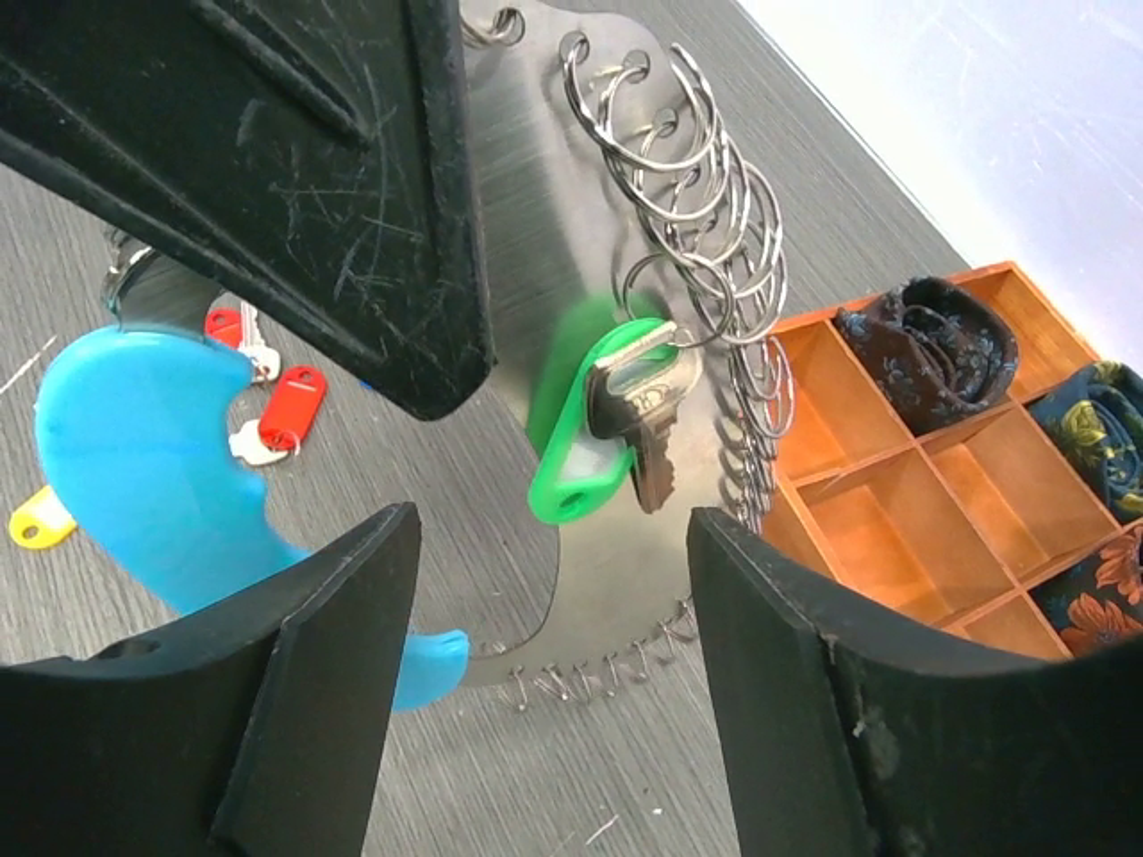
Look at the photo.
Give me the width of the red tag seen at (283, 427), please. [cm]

Around 2.3cm across.

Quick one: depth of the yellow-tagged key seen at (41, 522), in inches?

11.4in or so.

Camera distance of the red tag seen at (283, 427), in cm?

About 33.2cm from the camera.

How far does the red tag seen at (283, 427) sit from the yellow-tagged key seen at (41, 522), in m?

approx 0.103m

